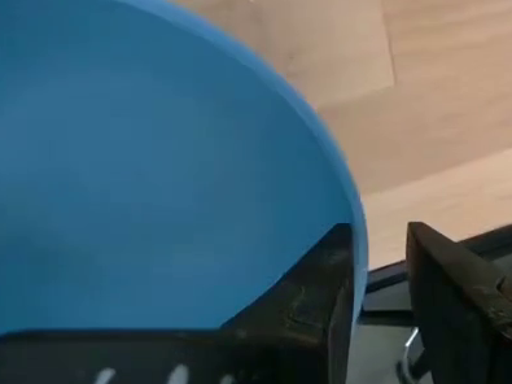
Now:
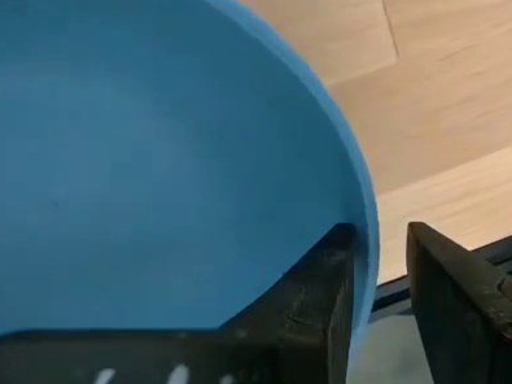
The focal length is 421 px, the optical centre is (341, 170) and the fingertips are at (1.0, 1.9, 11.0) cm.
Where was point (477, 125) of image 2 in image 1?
[454, 140]
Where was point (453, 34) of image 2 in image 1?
[440, 65]
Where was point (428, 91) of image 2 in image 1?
[415, 110]
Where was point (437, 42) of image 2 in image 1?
[428, 70]
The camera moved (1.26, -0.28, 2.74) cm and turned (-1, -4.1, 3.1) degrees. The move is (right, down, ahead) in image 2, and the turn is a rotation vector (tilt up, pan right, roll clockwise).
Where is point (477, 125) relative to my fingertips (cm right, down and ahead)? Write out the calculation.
In image 1: (454, 140)
Lens distortion: small
Corrected for the turn = (454, 140) rotated by (1, 4.1, -3.1) degrees = (485, 125)
Disparity in x = 485 - 477 = 8 px, too small to triangulate
Depth ≈ 15.8 cm
Right of the camera = (x - centre x) × depth / focal length = (477 - 341) × 15.8 / 421 = 5.1 cm
Down from the camera = (y - centre y) × depth / focal length = (125 - 170) × 15.8 / 421 = -1.7 cm
From the fingertips = (right, down, depth) - fingertips = (5.1, -1.7, 15.8) - (1.0, 1.9, 11.0) = (4.1, -3.6, 4.8) cm
Is that point where the fingertips would close? no
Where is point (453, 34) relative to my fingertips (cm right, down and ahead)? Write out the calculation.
In image 1: (440, 65)
Lens distortion: small
Corrected for the turn = (440, 65) rotated by (1, 4.1, -3.1) degrees = (467, 49)
Disparity in y = 49 - 34 = 15 px
Pixels from centre = 49 - 170 = -121 px
Depth = (focal length × move down - pixels from centre × move ahead) / disparity = (421 × (-0.28) - (-121) × 2.74) / 15 = (-117.88 - (-331.54)) / 15 = 213.66 / 15 = 14.2 cm
Right of the camera = (x - centre x) × depth / focal length = (453 - 341) × 14.2 / 421 = 3.8 cm
Down from the camera = (y - centre y) × depth / focal length = (34 - 170) × 14.2 / 421 = -4.6 cm
From the fingertips = (right, down, depth) - fingertips = (3.8, -4.6, 14.2) - (1.0, 1.9, 11.0) = (2.8, -6.5, 3.2) cm
Is that point where the fingertips would close? no
